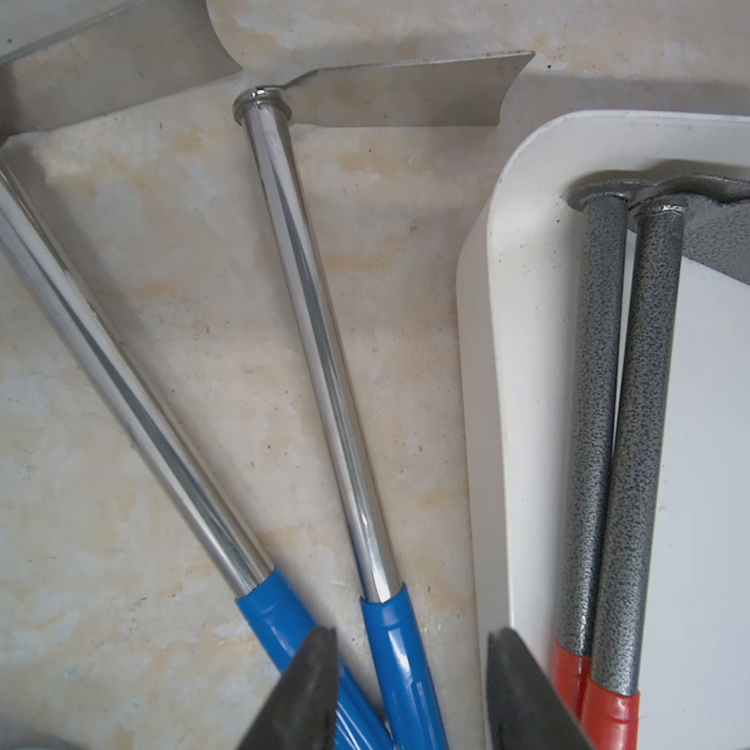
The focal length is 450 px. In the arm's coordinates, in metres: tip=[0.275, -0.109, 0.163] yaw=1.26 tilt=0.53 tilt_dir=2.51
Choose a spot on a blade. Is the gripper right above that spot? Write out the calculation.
Blade: pixel (149, 50)
Going straight down, the gripper lands at: (346, 491)
Error right in the picture ≈ -0.088 m
Error up in the picture ≈ 0.190 m
Picture right, in the arm's axes = (cos(yaw), sin(yaw)) = (cos(1.26), sin(1.26)) = (0.306, 0.952)
Picture up, in the arm's axes = (-sin(yaw), cos(yaw)) = (-0.952, 0.306)
Move = error right · picture right + error up · picture up = -0.088 · (0.306, 0.952) + 0.190 · (-0.952, 0.306) = (-0.208, -0.026) m
Target = tip + move = (0.275, -0.109) + (-0.208, -0.026) = (0.067, -0.135) m
Length of the move = √((-0.208)² + (-0.026)²) = 0.210 m
Lined up (within 0.02 m)? 0.210 ≥ 0.02, so no
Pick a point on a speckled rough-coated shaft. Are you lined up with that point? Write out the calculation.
Speckled rough-coated shaft: pixel (655, 279)
Going straight down, the gripper lands at: (346, 491)
Error right in the picture ≈ 0.154 m
Error up in the picture ≈ 0.099 m
Picture right, in the arm's axes = (cos(yaw), sin(yaw)) = (cos(1.26), sin(1.26)) = (0.306, 0.952)
Picture up, in the arm's axes = (-sin(yaw), cos(yaw)) = (-0.952, 0.306)
Move = error right · picture right + error up · picture up = 0.154 · (0.306, 0.952) + 0.099 · (-0.952, 0.306) = (-0.047, 0.177) m
Target = tip + move = (0.275, -0.109) + (-0.047, 0.177) = (0.228, 0.068) m
Length of the move = √((-0.047)² + 0.177²) = 0.183 m
Lined up (within 0.02 m)? 0.183 ≥ 0.02, so no
